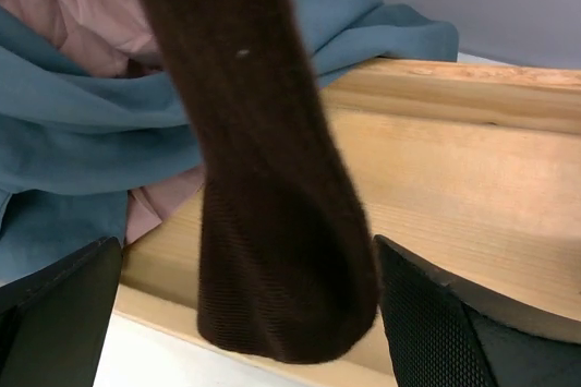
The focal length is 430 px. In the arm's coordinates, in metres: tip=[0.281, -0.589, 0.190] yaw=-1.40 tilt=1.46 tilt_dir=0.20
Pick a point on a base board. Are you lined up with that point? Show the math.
Base board: at (472, 159)
Where the gripper would land if it went straight down: (305, 353)
Offset right in the image ~ 0.135 m
Offset up in the image ~ 0.129 m
Image right, in the arm's axes = (cos(yaw), sin(yaw)) = (cos(-1.40), sin(-1.40)) = (0.170, -0.985)
Image up, in the arm's axes = (-sin(yaw), cos(yaw)) = (0.985, 0.170)
Move = offset right * image right + offset up * image up = 0.135 * (0.170, -0.985) + 0.129 * (0.985, 0.170) = (0.150, -0.111) m
Goal = tip + move = (0.281, -0.589) + (0.150, -0.111) = (0.431, -0.700) m
Length of the move = sqrt(0.150**2 + (-0.111)**2) = 0.187 m
Lined up (within 0.02 m)? 0.187 >= 0.02, so no
